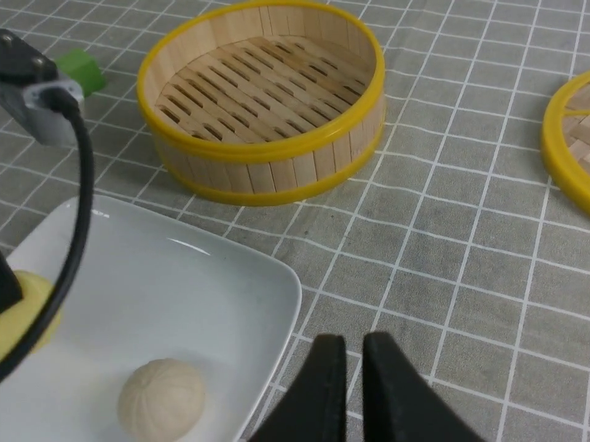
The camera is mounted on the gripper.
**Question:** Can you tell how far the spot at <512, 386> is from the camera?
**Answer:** 35.2 centimeters

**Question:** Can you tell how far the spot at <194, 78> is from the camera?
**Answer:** 55.7 centimeters

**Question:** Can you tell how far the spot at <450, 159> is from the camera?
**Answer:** 49.1 centimeters

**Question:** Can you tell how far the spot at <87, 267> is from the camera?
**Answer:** 45.7 centimeters

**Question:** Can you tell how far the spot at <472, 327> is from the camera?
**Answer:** 38.3 centimeters

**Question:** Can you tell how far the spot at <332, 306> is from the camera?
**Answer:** 40.9 centimeters

